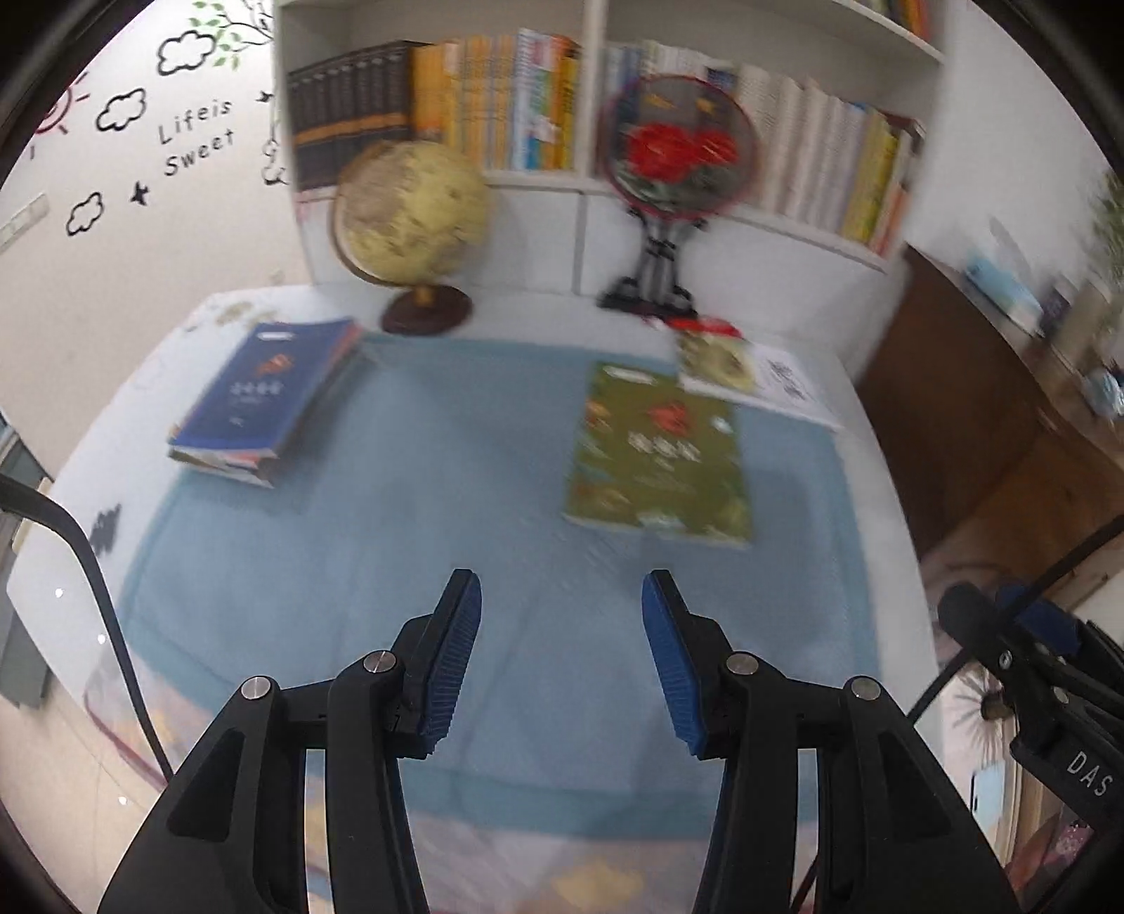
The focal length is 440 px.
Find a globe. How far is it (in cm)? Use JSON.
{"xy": [412, 211], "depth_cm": 37.9}
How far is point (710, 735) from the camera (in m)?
0.063
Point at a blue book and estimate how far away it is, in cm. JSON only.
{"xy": [270, 390], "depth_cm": 39.1}
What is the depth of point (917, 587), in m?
0.331
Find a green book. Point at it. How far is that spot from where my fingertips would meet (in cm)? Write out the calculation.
Where the fingertips would meet: at (556, 582), depth ≈ 13.1 cm
Green book: at (656, 453), depth ≈ 42.1 cm
Forward = object depth - fingertip depth = 42.1 - 13.1 = 29.0 cm
Right of the fingertips ≈ 9.8 cm
Down from the fingertips ≈ -4.9 cm
Straight-line distance = √(forward² + right² + down²) = √(29.0² + 9.8² + (-4.9)²) = 31.0 cm
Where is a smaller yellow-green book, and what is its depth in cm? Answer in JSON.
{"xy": [717, 358], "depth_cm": 53.0}
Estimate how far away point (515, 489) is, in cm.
38.9
